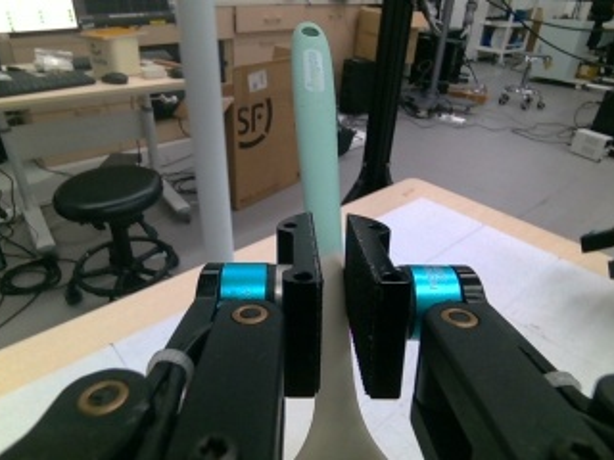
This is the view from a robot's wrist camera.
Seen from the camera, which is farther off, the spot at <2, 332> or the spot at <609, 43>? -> The spot at <609, 43> is the farther one.
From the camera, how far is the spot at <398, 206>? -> That's 0.815 meters.
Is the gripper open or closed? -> Mostly closed, around a utensil
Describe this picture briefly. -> A black robot gripper holds an upright utensil with a pale green handle over a white-topped table, in a cluttered lab with a stool, a desk and cardboard boxes behind.
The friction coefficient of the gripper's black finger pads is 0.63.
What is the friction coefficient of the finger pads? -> 0.63
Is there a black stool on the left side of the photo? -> Yes, there is
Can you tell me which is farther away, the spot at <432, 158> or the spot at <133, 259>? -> The spot at <432, 158> is the farther one.
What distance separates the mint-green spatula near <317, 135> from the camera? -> Close to 0.124 meters.
